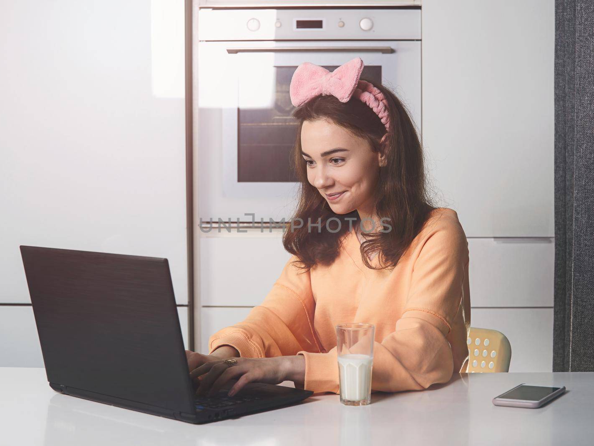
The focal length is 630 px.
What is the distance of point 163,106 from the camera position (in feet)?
6.84

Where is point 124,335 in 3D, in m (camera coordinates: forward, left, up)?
(0.81, 0.22, -0.14)

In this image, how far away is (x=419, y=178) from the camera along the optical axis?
1305 millimetres

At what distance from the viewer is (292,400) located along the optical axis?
876mm

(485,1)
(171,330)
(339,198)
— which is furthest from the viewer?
(485,1)

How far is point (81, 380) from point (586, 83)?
4.58ft

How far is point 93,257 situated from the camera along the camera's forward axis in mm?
799

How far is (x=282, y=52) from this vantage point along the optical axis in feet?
6.84

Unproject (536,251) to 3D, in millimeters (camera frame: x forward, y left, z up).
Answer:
(2076, -785, -92)

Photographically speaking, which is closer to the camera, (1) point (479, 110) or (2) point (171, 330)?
(2) point (171, 330)

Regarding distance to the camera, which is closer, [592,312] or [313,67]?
[313,67]

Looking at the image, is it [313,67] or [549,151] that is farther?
[549,151]

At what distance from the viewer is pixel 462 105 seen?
207 centimetres

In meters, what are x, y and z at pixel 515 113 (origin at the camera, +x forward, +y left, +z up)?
(2.07, -0.72, 0.36)

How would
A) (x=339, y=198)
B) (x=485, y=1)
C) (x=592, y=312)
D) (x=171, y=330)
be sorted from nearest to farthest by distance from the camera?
(x=171, y=330) → (x=339, y=198) → (x=592, y=312) → (x=485, y=1)

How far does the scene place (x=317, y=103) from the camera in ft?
4.10

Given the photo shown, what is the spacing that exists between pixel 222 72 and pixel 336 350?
4.33 ft

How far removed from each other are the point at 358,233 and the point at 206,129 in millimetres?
967

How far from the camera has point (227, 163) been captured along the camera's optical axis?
6.89 ft

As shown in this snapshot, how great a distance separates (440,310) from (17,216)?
162cm

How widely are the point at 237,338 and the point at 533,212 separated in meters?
1.33

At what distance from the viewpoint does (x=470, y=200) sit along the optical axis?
6.84 feet

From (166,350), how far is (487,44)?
1681 millimetres
